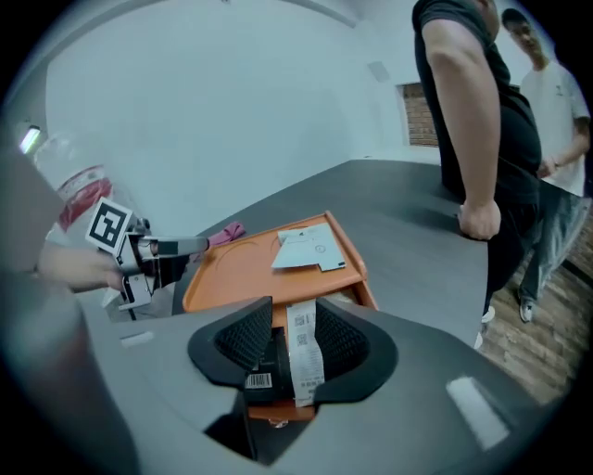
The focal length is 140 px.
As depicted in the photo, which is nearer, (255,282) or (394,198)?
(255,282)

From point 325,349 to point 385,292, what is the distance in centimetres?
14.2

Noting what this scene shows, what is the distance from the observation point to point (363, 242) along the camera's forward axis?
0.879 feet

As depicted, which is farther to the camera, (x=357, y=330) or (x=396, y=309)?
(x=396, y=309)

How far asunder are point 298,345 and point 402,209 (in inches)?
14.98

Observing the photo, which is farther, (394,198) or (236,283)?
(394,198)

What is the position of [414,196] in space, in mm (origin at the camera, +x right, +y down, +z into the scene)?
(360, -112, 344)

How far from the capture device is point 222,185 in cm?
56.3

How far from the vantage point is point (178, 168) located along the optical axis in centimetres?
43.6

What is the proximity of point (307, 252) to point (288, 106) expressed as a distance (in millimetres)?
794

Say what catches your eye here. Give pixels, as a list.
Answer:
- white barcode label (259, 381)

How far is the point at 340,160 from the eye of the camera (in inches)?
33.83

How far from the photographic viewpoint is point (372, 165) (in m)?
0.677

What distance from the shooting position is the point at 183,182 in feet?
1.540

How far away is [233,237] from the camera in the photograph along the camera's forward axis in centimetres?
41.4

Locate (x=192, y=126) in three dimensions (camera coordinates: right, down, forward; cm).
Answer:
(-41.5, -42.4, 39.9)

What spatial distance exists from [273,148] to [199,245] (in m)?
0.615

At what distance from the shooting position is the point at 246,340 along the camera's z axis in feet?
0.240
